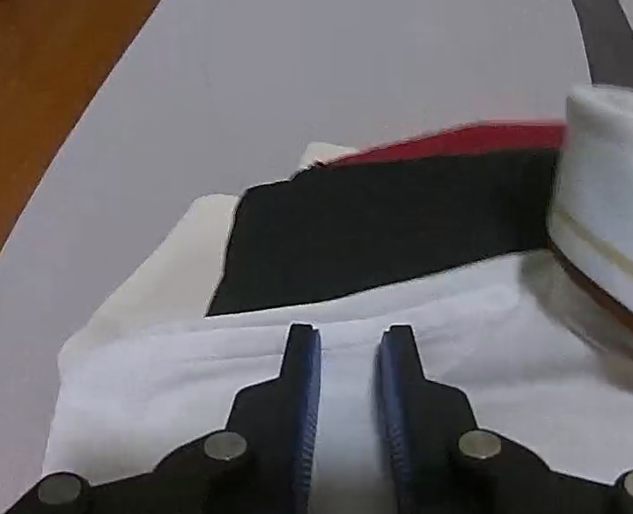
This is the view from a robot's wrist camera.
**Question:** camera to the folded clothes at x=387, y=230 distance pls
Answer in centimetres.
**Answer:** 16.7

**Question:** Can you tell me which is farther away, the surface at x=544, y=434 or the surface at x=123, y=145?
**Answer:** surface at x=123, y=145

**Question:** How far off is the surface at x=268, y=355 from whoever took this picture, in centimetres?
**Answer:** 13.6

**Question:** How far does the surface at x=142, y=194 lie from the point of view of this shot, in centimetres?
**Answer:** 22.9

